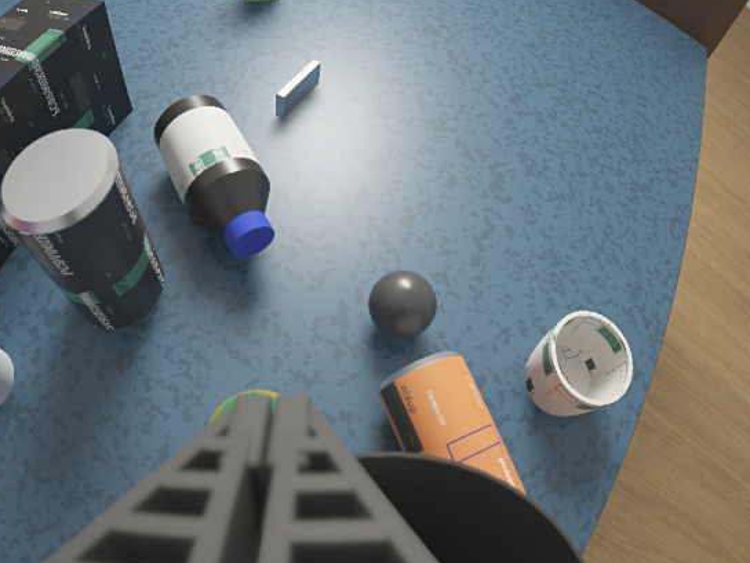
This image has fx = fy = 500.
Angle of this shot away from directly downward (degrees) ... 29°
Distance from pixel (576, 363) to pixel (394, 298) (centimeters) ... 14 cm
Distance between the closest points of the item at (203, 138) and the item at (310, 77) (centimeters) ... 5 cm
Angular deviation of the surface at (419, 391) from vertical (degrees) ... 62°
